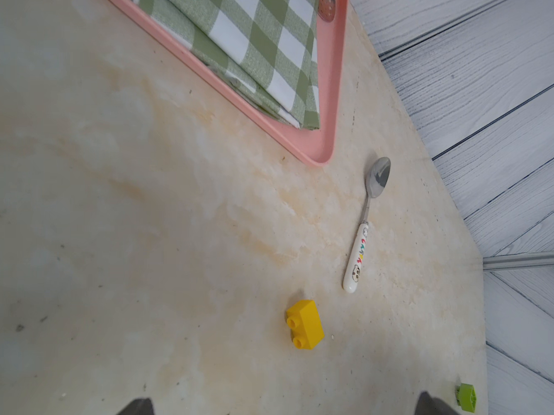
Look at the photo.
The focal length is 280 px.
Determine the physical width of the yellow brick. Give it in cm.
about 2.6 cm
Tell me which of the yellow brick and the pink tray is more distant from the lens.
the pink tray
